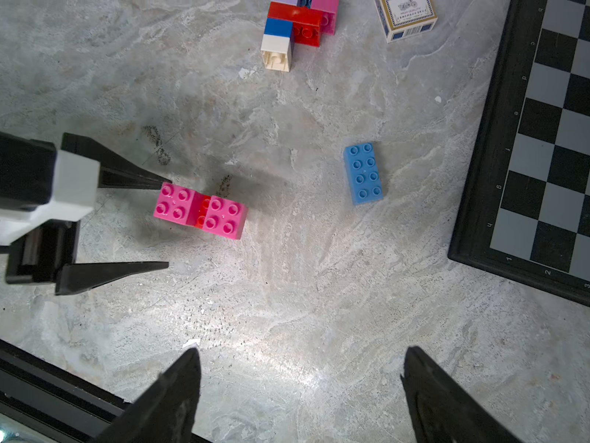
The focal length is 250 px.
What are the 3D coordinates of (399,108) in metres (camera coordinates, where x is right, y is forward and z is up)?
(0.130, 0.306, 0.131)

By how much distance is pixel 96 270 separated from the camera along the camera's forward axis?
0.214 meters

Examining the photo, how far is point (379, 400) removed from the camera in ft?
0.909

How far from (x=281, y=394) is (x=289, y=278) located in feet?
0.397

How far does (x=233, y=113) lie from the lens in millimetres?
309

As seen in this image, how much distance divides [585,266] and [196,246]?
420mm

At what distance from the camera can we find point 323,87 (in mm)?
310

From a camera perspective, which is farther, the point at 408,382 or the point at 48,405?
the point at 48,405

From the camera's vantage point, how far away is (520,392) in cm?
27.9

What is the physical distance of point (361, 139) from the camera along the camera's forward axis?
0.993 feet

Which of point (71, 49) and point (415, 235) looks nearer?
point (415, 235)

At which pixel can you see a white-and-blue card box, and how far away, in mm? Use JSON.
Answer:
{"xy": [407, 17], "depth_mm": 299}

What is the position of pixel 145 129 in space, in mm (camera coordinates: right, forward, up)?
(-185, 310, 107)

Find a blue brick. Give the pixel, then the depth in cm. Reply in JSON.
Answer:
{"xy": [362, 174], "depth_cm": 27.9}

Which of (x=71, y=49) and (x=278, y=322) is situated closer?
(x=278, y=322)

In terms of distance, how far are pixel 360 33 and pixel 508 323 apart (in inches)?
14.65

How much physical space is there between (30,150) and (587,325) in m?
0.529

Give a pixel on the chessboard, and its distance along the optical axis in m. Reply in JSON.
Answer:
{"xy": [569, 153], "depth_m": 0.260}

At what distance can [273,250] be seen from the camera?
0.965 feet

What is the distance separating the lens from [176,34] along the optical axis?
1.039 ft
